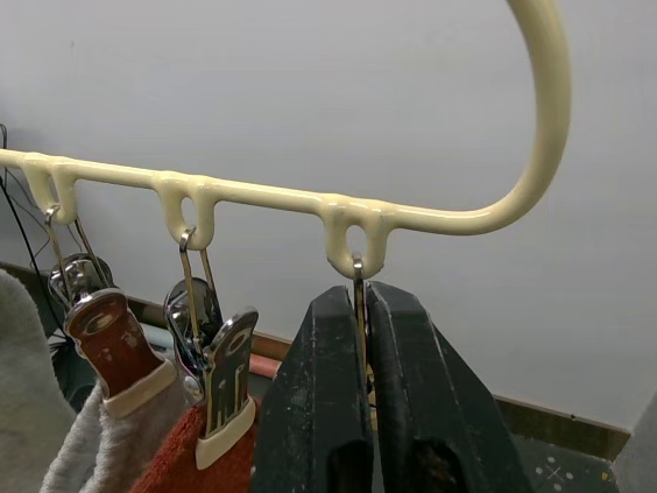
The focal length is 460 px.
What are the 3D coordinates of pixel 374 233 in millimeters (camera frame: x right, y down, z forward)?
(11, -3, 105)

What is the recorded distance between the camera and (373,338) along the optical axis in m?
0.086

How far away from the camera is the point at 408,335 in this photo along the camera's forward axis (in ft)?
0.251

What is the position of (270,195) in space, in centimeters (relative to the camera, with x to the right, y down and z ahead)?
(-1.4, -1.3, 11.3)

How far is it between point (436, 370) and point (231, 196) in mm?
69

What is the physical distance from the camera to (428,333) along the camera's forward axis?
7.7 cm

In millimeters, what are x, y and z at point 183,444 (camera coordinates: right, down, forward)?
(-38, 52, 117)

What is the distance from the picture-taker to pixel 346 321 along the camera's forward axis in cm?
8.1

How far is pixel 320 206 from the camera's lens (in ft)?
0.349

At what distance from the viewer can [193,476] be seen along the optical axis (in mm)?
123

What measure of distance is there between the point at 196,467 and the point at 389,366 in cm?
7.9

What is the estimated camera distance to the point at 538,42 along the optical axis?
3.02 inches

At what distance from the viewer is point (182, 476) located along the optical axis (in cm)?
11.9

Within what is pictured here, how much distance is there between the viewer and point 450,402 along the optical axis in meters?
0.065
